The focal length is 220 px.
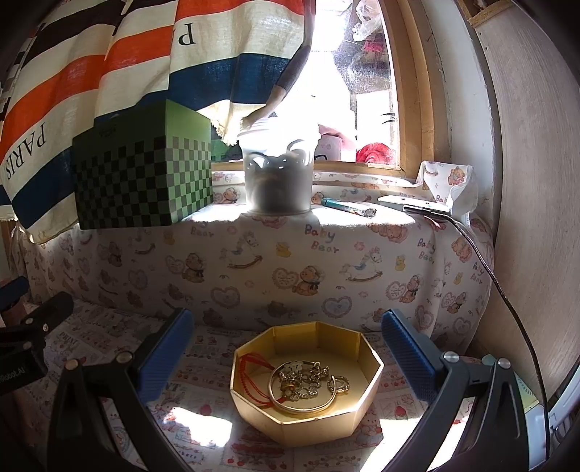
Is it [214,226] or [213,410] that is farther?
[214,226]

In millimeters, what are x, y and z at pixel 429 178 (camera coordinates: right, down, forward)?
(227, -108, 295)

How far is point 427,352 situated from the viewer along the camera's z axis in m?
0.067

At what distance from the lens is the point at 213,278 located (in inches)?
9.55

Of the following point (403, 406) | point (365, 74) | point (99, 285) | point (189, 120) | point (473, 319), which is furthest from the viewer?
point (365, 74)

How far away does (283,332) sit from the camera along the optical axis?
218 mm

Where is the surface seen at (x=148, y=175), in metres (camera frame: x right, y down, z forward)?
(-0.142, -0.070, 0.185)

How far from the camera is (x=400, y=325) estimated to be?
0.292 feet

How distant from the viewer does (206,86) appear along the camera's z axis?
8.65 inches

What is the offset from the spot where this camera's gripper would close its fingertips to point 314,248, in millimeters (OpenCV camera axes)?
(26, -33, 95)

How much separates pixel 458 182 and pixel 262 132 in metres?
0.278

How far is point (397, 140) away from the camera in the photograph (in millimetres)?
345

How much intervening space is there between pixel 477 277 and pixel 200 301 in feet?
1.259

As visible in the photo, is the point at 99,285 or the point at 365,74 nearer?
the point at 99,285

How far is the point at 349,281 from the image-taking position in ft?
0.784

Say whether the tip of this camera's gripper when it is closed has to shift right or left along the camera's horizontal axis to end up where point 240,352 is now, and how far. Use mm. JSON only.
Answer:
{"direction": "left", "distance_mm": 45}

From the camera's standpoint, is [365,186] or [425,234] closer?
[425,234]

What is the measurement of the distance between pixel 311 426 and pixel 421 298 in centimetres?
21.1

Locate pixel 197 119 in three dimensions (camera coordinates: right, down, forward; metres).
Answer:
(-0.116, -0.159, 0.234)

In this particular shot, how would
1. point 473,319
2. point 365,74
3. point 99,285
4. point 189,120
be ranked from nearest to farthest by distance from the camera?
1. point 189,120
2. point 473,319
3. point 99,285
4. point 365,74

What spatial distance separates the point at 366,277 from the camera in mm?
232

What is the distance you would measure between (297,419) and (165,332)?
0.137m

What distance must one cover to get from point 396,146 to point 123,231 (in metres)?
0.462

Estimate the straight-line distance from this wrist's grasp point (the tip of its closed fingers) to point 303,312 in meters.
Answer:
0.134

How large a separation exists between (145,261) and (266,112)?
226 mm

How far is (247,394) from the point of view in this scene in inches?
6.30

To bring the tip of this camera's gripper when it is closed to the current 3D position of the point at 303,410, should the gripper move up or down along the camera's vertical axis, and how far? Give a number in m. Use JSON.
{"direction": "down", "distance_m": 0.098}
